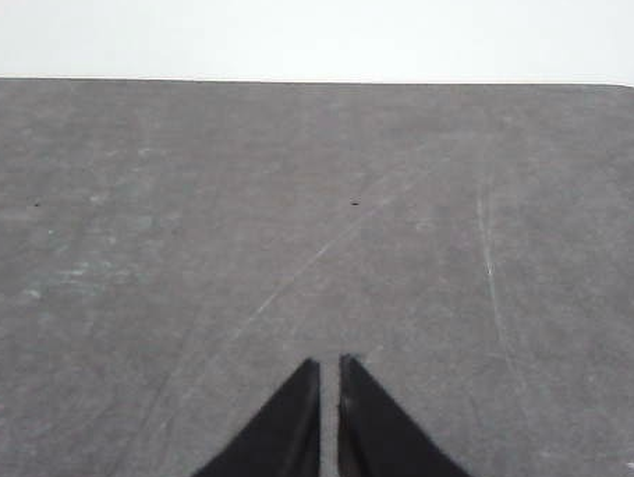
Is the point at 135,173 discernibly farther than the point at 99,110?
No

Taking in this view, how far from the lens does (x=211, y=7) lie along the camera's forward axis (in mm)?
664

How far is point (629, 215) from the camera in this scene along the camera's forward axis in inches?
18.39

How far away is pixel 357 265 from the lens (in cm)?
39.9

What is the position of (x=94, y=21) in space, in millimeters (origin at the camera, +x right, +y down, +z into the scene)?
(-234, -228, 666)

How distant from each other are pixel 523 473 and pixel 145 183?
0.340 meters

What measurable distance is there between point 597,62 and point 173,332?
1.984 ft

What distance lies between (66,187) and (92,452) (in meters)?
0.260

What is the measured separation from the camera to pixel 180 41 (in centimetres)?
68.1

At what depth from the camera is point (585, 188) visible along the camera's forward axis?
0.503m

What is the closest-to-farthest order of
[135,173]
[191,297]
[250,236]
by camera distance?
[191,297] < [250,236] < [135,173]

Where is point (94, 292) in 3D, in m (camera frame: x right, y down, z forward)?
(-0.129, 0.031, 0.368)

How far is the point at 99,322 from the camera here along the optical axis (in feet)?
1.130

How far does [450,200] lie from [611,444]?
9.17 inches

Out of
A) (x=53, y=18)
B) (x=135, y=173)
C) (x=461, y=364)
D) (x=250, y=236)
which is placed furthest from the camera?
(x=53, y=18)

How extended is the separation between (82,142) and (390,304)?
330 mm

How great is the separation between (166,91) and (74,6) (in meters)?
0.124

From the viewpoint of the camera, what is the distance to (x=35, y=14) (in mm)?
660

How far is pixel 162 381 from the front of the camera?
0.308m

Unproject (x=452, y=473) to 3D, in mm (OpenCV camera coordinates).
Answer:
(18, 30, 82)

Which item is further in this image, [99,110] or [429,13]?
[429,13]

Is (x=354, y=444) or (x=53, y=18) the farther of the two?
(x=53, y=18)

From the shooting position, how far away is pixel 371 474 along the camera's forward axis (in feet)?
0.272
